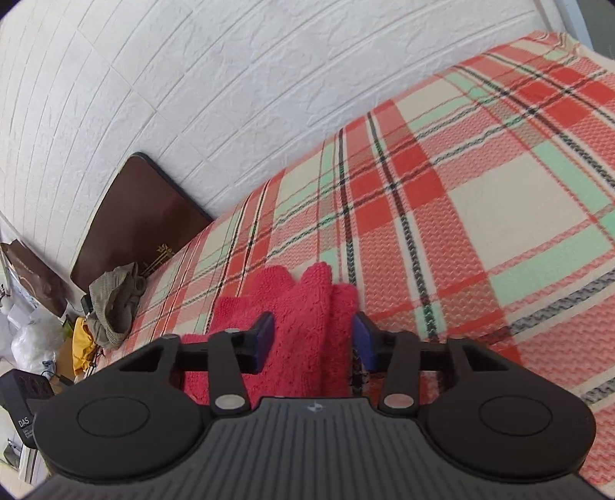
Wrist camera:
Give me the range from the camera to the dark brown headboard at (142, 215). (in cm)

That's 62.4 centimetres.

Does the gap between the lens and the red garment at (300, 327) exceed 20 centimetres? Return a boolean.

False

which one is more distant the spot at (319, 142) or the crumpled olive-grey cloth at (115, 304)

The crumpled olive-grey cloth at (115, 304) is the farther one.

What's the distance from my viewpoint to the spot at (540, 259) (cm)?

12.5 centimetres, roughly.

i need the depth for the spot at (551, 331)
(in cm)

The camera is 9.9 centimetres from the spot at (551, 331).

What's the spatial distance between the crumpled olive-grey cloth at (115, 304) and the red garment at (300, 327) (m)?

roughly 0.684 metres

